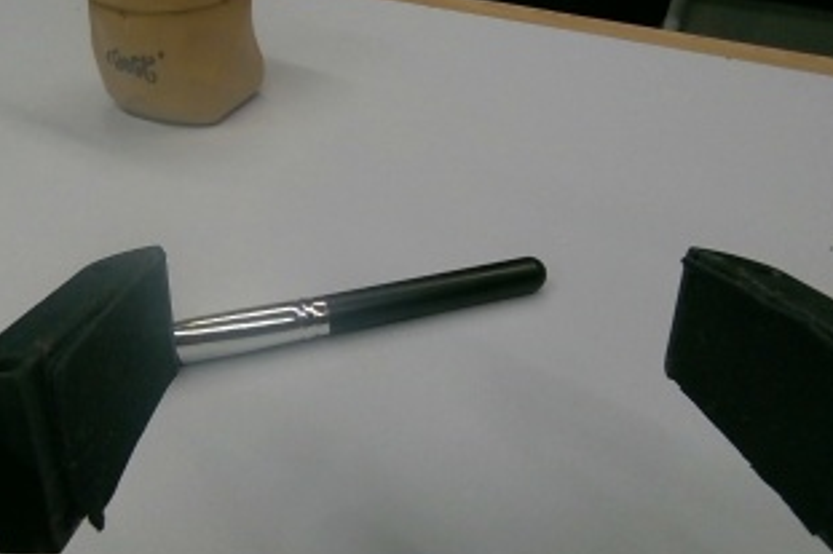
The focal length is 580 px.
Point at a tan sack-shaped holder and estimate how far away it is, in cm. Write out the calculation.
Pixel: (178, 57)
Opposite edges: (91, 37), (251, 17)
Size in pixels = sqrt((251 - 91)**2 + (37 - 17)**2) = 161 px
Actual size ~ 7.8 cm
Distance from the camera = focal length * actual size / size in pixels = 580 * 7.8 / 161 = 28.1 cm
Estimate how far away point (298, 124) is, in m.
0.296
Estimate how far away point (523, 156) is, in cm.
26.6
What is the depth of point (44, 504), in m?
0.063
